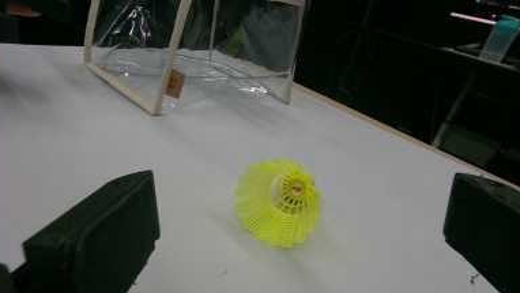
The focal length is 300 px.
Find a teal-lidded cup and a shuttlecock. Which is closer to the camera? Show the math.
Teal-lidded cup: pixel (498, 36), depth ≈ 98.1 cm
Shuttlecock: pixel (281, 203), depth ≈ 25.0 cm
Compare the depths: 25.0 < 98.1
Closer: shuttlecock
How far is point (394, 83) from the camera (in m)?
1.839
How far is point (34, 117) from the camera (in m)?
0.298
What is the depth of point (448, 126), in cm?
152.8
